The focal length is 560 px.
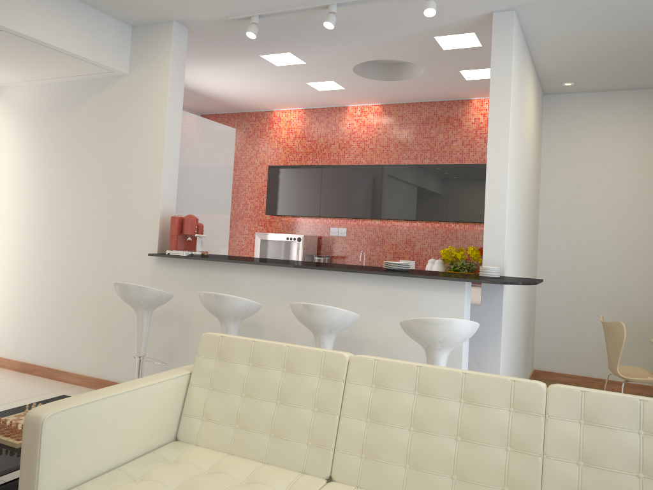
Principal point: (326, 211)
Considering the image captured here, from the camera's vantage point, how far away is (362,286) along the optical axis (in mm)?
3896

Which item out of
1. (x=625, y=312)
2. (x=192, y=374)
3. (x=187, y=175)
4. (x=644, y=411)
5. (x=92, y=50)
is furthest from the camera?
(x=625, y=312)

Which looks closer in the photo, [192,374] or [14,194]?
[192,374]

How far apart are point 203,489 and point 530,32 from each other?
13.6ft

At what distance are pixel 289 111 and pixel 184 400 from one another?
18.7 ft

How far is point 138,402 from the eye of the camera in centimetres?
238

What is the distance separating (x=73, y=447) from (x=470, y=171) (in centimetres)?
517

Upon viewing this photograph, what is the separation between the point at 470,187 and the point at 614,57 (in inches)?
76.7

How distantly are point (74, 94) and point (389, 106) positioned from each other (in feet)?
12.2

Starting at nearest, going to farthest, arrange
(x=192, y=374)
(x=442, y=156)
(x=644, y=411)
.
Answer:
(x=644, y=411) < (x=192, y=374) < (x=442, y=156)

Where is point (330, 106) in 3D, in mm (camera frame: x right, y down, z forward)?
(47, -1416, 7588)

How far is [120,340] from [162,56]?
8.04 feet

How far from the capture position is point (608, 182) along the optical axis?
6.08 metres

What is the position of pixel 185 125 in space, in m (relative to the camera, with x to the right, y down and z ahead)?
(-1.31, -0.80, 5.25)

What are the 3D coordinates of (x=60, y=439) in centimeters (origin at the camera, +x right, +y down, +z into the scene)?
(-96, 82, 204)

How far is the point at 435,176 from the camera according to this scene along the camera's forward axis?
6.55 metres

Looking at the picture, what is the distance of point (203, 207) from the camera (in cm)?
551

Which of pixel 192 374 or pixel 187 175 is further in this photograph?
pixel 187 175

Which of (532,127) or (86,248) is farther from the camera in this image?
(532,127)

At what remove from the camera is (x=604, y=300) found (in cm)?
602

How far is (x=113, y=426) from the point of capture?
88.9 inches

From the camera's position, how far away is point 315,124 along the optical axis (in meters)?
7.68

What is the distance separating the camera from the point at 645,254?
5886mm
